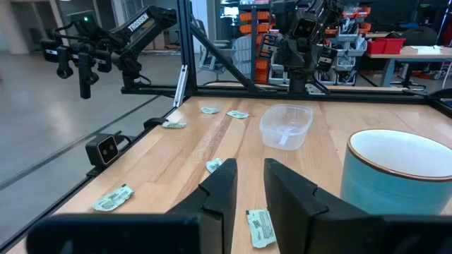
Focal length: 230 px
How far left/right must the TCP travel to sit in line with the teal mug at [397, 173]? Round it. right 13cm
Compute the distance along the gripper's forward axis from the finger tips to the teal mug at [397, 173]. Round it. 7cm
